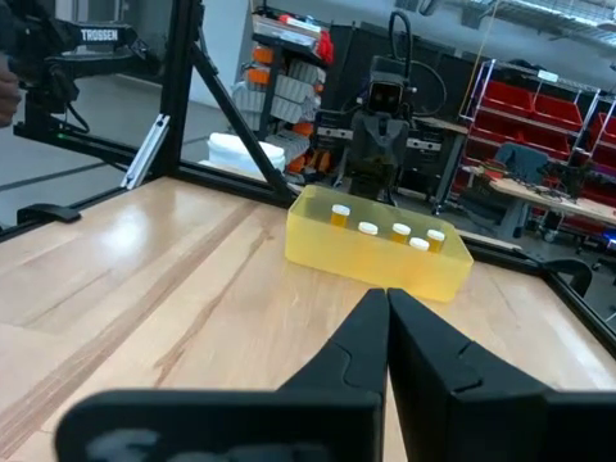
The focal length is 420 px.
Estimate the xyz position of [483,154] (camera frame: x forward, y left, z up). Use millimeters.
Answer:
(3649, -1599, 695)

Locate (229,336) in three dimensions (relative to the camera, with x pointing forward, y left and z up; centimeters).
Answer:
(38.4, 7.0, -9.6)

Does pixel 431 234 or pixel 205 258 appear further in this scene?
pixel 431 234

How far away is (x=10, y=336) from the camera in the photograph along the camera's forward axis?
12.92 inches

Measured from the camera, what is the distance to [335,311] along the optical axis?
1.535 ft

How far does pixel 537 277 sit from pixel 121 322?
27.17 inches

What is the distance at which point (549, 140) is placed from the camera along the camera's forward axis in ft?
11.469

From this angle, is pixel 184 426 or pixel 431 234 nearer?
pixel 184 426

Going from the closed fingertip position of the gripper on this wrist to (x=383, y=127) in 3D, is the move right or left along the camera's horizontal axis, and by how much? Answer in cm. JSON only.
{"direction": "right", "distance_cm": 8.1}

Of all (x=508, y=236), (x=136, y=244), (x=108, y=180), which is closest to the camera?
(x=136, y=244)

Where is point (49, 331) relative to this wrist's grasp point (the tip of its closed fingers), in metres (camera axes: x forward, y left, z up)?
(0.235, 0.222, -0.061)

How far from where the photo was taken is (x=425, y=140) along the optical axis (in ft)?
1.878

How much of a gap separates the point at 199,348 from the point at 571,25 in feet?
17.568

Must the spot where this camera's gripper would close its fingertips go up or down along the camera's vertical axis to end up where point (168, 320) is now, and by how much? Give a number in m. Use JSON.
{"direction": "down", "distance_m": 0.062}

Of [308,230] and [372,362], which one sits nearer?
[372,362]

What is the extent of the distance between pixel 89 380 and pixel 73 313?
0.085 m

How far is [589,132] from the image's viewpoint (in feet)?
11.308

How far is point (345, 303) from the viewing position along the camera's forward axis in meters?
0.489

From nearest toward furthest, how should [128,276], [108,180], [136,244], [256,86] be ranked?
[128,276] < [136,244] < [108,180] < [256,86]

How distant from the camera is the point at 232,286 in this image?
1.534 feet

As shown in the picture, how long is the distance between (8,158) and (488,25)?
15.255ft

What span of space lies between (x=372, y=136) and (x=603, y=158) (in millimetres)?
3877

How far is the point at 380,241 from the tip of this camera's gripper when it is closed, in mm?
425

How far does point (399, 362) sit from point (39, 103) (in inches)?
34.64

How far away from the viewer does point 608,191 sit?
10.715 feet

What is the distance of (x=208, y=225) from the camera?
0.618m

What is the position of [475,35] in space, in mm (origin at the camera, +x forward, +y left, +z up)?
(4479, -1880, 2193)
